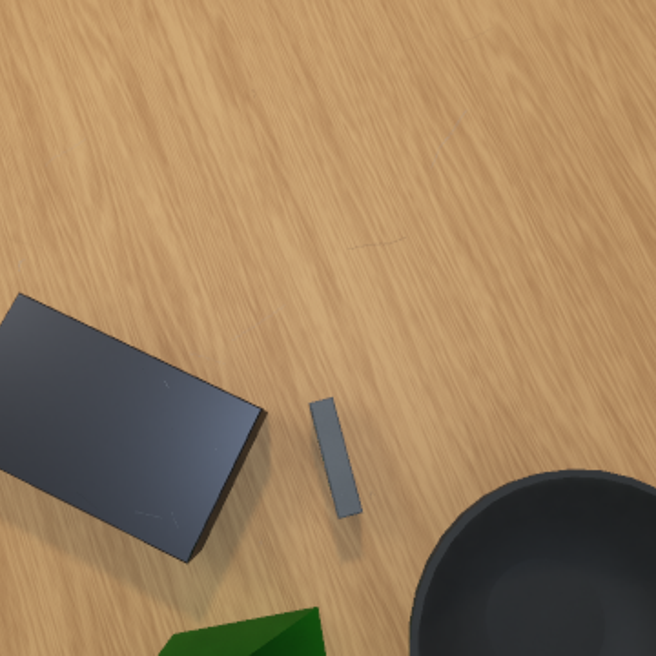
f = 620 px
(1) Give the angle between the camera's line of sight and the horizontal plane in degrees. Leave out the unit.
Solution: 79
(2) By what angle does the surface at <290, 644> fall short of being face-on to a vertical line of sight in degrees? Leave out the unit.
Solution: 63
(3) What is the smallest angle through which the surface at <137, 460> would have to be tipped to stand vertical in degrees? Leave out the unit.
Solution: 90
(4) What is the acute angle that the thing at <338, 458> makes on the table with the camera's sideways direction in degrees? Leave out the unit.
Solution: 75
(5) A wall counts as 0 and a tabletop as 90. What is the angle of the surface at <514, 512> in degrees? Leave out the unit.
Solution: 43
